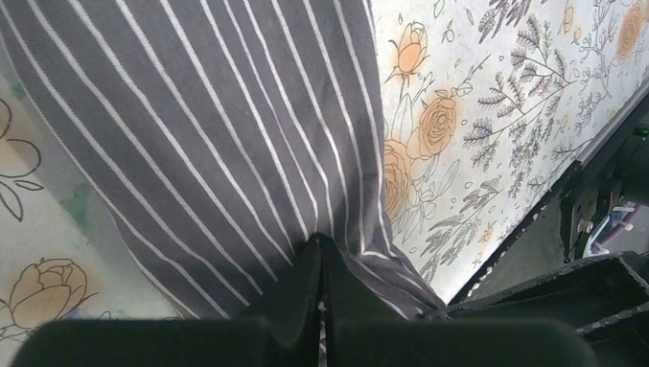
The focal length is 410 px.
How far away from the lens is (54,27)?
0.277 ft

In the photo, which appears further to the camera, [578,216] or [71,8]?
[578,216]

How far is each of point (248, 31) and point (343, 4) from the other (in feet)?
0.098

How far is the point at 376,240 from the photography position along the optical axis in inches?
6.18

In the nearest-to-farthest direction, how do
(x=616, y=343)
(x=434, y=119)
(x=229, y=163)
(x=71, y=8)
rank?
(x=71, y=8)
(x=229, y=163)
(x=616, y=343)
(x=434, y=119)

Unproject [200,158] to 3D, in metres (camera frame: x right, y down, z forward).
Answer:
(-0.032, -0.006, 0.109)

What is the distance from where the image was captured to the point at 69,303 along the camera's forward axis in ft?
0.347

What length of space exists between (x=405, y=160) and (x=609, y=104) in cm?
23.8

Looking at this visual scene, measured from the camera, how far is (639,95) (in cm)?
35.2

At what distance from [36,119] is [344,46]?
8.1 cm

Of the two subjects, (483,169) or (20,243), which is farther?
(483,169)

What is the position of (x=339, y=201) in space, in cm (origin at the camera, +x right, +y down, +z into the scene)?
(0.5, 0.6, 14.1)

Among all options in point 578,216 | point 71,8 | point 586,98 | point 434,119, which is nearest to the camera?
point 71,8

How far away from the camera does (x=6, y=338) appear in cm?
9.9

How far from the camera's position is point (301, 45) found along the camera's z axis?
0.118m

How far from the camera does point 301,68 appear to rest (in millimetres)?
120

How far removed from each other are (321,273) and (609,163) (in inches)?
12.37

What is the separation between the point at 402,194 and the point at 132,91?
11.9cm

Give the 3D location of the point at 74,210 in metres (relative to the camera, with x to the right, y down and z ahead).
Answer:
(-0.061, 0.007, 0.100)

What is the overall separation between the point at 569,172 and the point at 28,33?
326 mm

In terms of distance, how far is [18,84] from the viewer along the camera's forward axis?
0.086 m

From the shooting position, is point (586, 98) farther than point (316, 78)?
Yes

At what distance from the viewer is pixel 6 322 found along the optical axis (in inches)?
3.85
